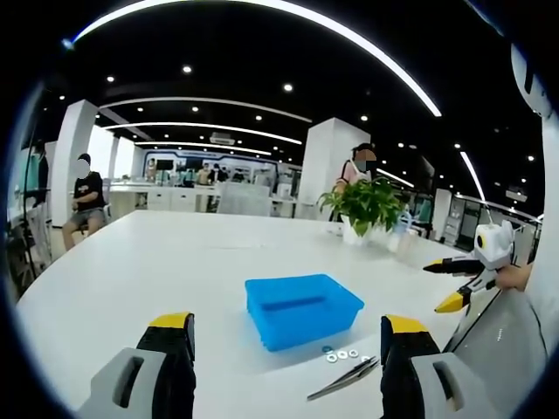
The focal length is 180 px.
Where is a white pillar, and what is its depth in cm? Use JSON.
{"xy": [333, 139], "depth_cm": 296.4}
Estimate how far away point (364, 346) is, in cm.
23.0
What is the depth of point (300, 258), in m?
0.574
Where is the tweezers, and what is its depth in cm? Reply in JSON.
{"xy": [368, 366], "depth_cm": 18.9}
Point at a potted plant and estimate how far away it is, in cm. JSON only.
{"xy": [368, 205], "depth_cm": 68.9}
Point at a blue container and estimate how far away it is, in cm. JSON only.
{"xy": [295, 310], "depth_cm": 31.0}
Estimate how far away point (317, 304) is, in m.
0.337
